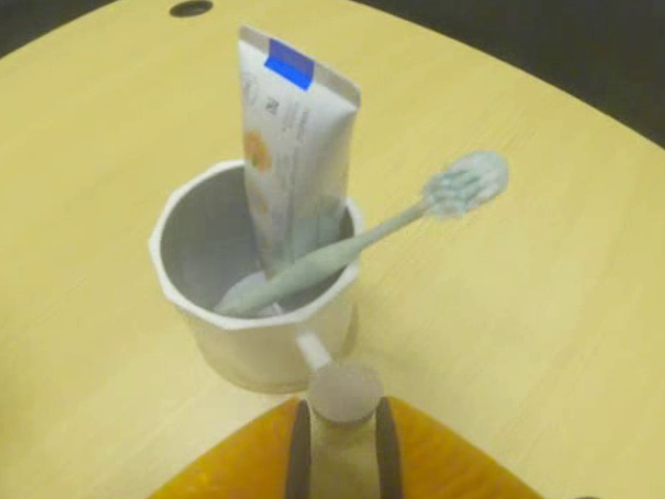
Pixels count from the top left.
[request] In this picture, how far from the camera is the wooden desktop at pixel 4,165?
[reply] 12.2in, roughly.
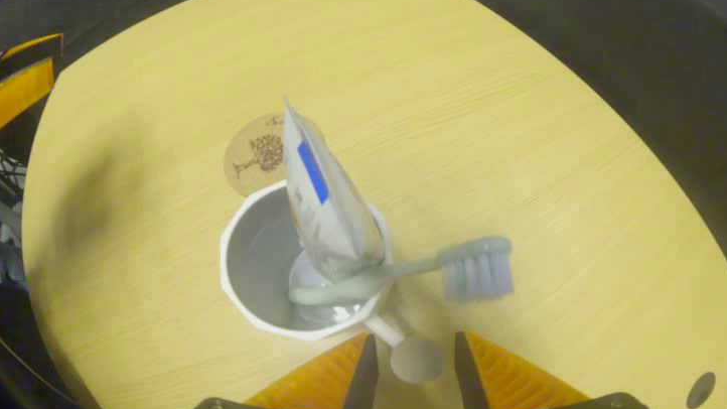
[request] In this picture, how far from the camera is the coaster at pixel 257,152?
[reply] 11.1in, roughly.
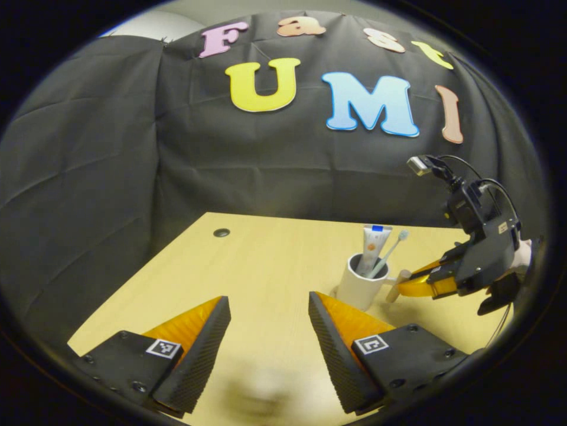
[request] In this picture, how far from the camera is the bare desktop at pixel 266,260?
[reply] 20.3in, roughly.
